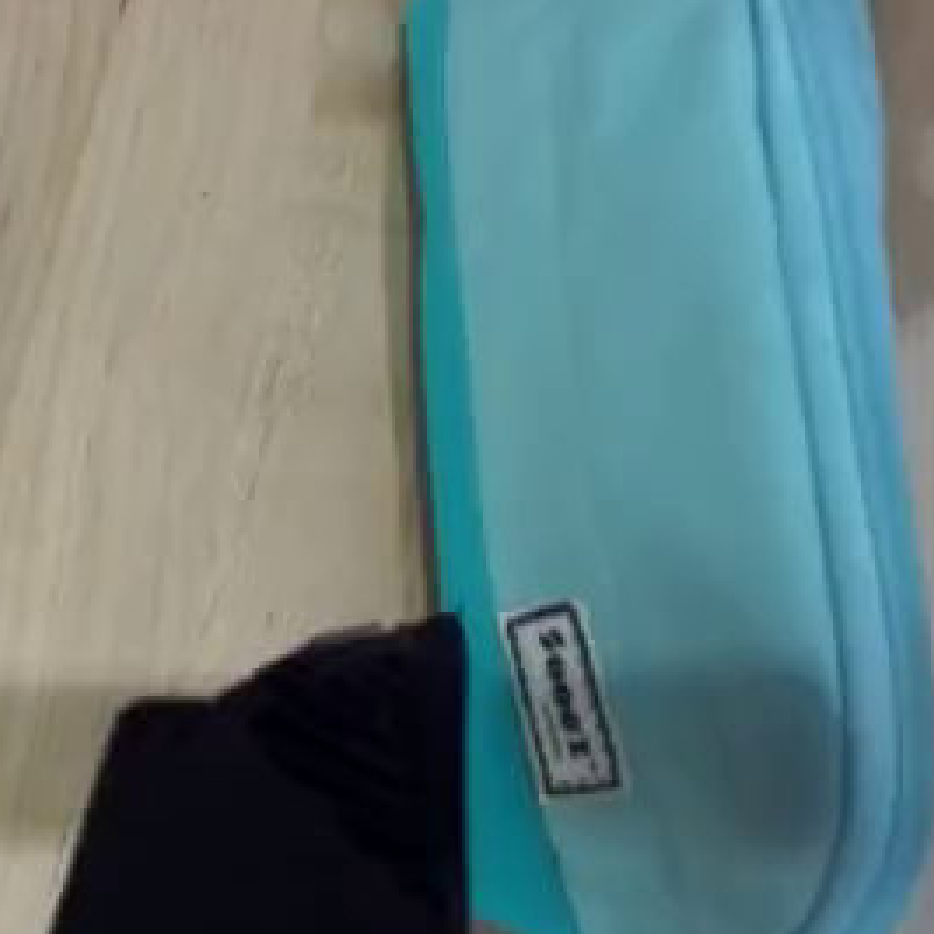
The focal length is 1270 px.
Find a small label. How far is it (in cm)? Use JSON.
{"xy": [547, 645], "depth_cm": 22.4}
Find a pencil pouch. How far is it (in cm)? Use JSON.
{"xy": [680, 589], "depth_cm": 20.4}
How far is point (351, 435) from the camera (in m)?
0.268
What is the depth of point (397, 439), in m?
0.270
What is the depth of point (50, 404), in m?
0.260
